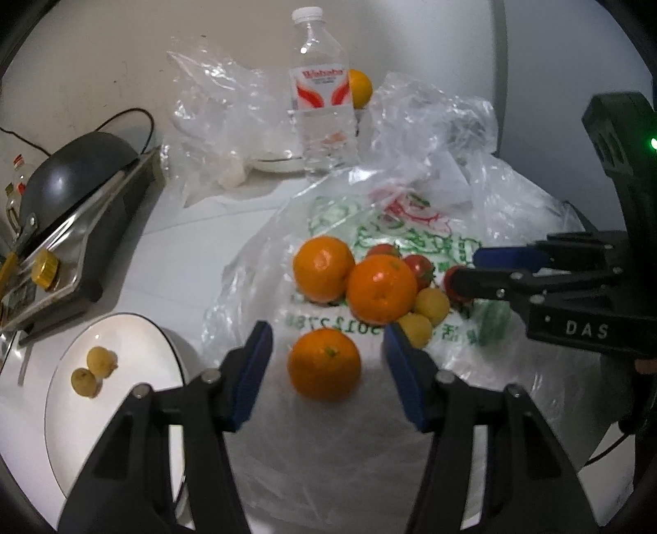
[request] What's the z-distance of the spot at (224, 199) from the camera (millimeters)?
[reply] 330 millimeters
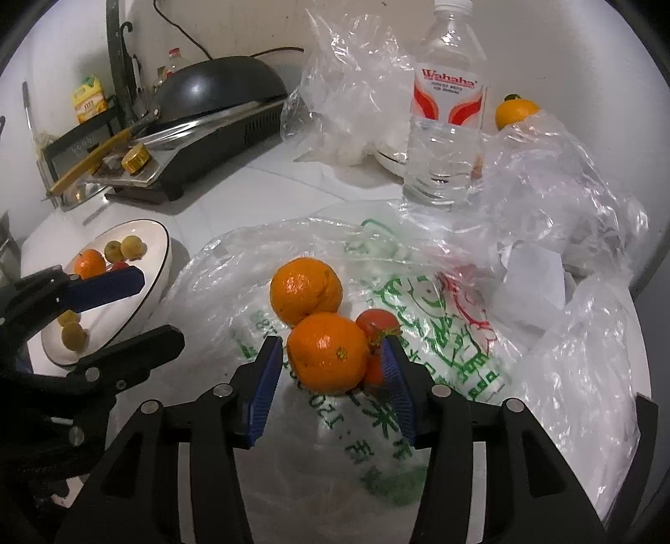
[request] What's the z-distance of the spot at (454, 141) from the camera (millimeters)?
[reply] 166 millimeters
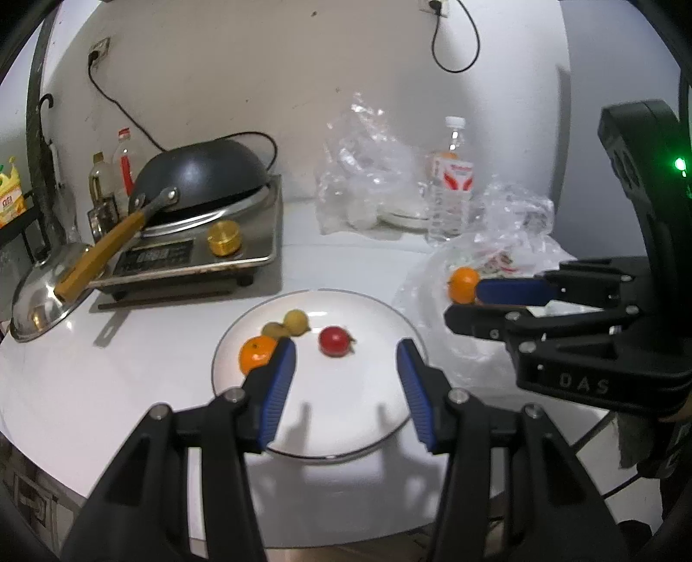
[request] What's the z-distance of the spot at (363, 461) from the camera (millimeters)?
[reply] 157 millimeters
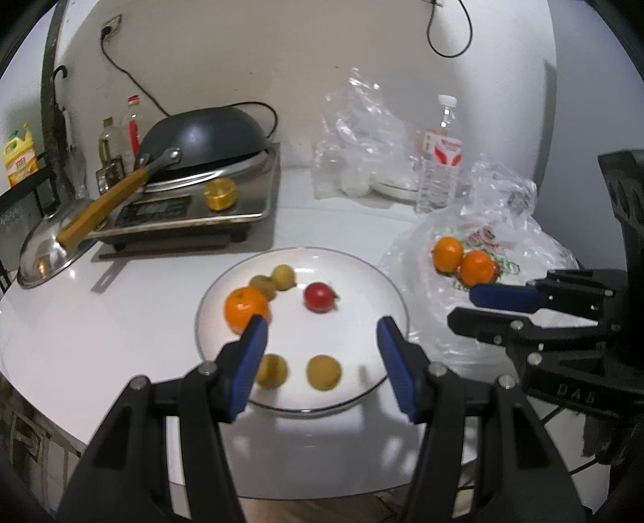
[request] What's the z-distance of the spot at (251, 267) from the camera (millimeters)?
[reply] 248 millimeters
